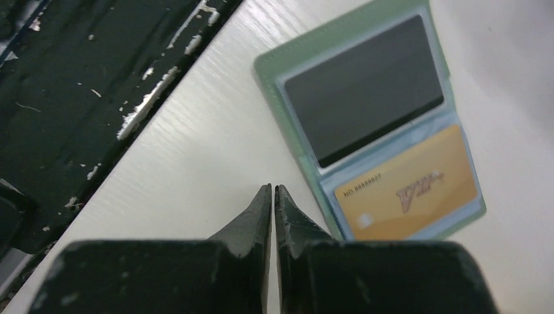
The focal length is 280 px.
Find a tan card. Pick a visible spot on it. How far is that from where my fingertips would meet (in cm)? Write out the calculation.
Where the fingertips would meet: at (272, 189), depth ≈ 15.0 cm
Tan card: at (418, 186), depth ≈ 17.3 cm
Forward = object depth − fingertip depth = 17.3 − 15.0 = 2.3 cm
Right of the fingertips ≈ 8.9 cm
Down from the fingertips ≈ 0.1 cm
Total distance = √(forward² + right² + down²) = √(2.3² + 8.9² + 0.1²) = 9.2 cm
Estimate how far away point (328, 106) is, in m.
0.155
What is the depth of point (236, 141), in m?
0.157
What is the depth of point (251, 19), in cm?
14.7
